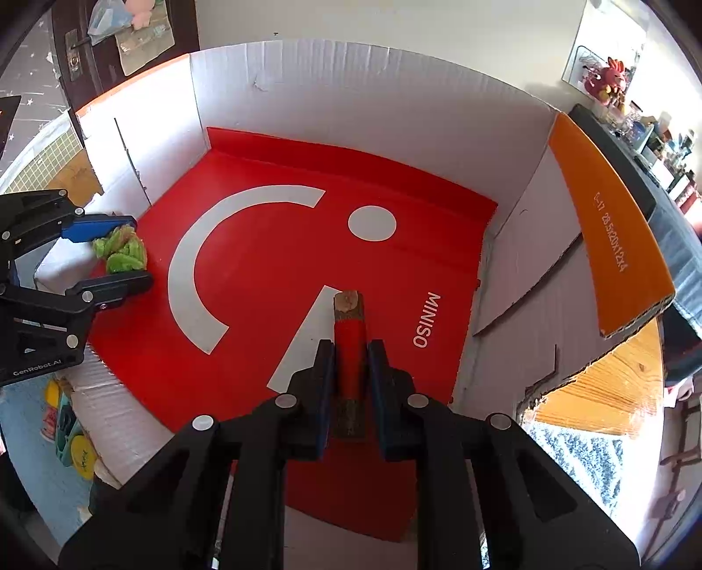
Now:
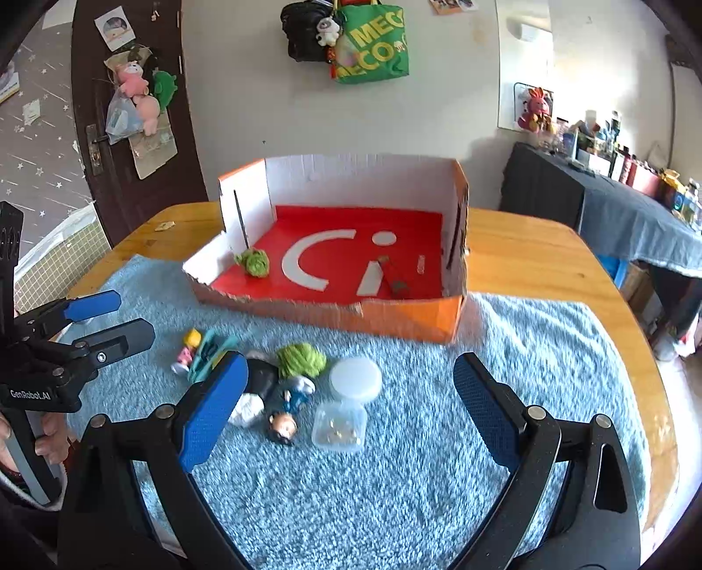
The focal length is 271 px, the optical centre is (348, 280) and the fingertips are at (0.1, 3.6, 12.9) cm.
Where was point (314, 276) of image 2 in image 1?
[209, 306]
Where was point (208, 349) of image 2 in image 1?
[65, 420]
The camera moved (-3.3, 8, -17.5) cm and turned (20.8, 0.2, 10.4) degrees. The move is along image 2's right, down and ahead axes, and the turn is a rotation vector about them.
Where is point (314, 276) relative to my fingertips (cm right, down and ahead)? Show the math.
Match in image 1: (209, 306)
Lens distortion: noticeable, but triangulation still works here
Corrected for the turn = (209, 306) rotated by (-20.8, -0.2, -10.4) degrees = (207, 443)
Disparity in y = 443 - 276 = 167 px
Pixels from centre = 443 - 280 = 163 px
Depth = (focal length × move down - pixels from centre × move ahead) / disparity = (271 × 8 - 163 × (-17.5)) / 167 = (2168 - (-2852.5)) / 167 = 5020.5 / 167 = 30.1 cm
Right of the camera = (x - centre x) × depth / focal length = (314 - 348) × 30.1 / 271 = -3.8 cm
Down from the camera = (y - centre y) × depth / focal length = (276 - 280) × 30.1 / 271 = -0.4 cm
Offset = (right, down, depth) - fingertips = (-3.8, -0.4, 30.1) - (0.1, 3.6, 12.9) = (-3.9, -4.0, 17.2) cm
Between the fingers? no
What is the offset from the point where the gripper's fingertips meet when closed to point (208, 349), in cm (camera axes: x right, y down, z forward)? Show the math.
Match in image 1: (65, 420)
Lens distortion: too large to triangulate
Depth ≈ 21.2 cm
Right of the camera ≈ -12.5 cm
Down from the camera ≈ 6.2 cm
Offset = (right, down, depth) - fingertips = (-12.5, 6.2, 21.2) - (0.1, 3.6, 12.9) = (-12.6, 2.6, 8.3) cm
Between the fingers? no
